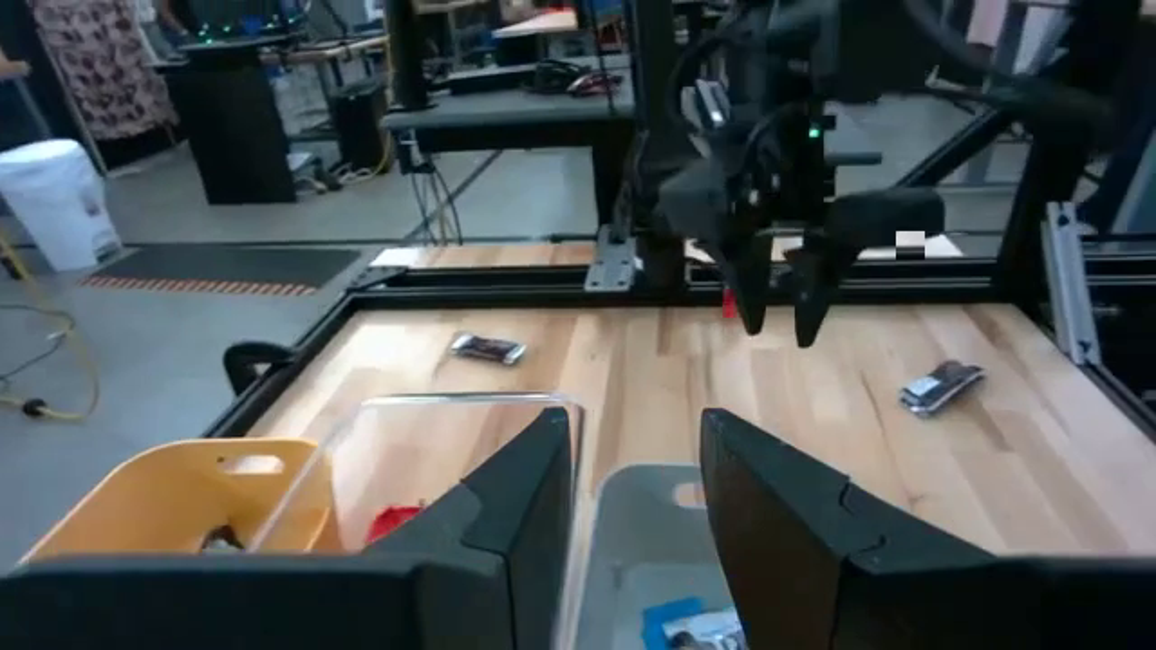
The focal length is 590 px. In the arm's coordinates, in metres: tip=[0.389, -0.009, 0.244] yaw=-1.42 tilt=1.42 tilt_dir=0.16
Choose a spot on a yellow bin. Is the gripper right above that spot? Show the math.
Yellow bin: pixel (199, 486)
Where the gripper would land: below the image
Offset right in the image: about -0.289 m
Offset up in the image: about 0.210 m
Image right, in the arm's axes = (cos(yaw), sin(yaw)) = (cos(-1.42), sin(-1.42)) = (0.150, -0.989)
Image up, in the arm's axes = (-sin(yaw), cos(yaw)) = (0.989, 0.150)
Move = offset right * image right + offset up * image up = -0.289 * (0.150, -0.989) + 0.210 * (0.989, 0.150) = (0.164, 0.317) m
Goal = tip + move = (0.389, -0.009) + (0.164, 0.317) = (0.553, 0.308) m
Length of the move = sqrt(0.164^2 + 0.317^2) = 0.357 m
Lined up (within 0.02 m)? 0.357 >= 0.02, so no
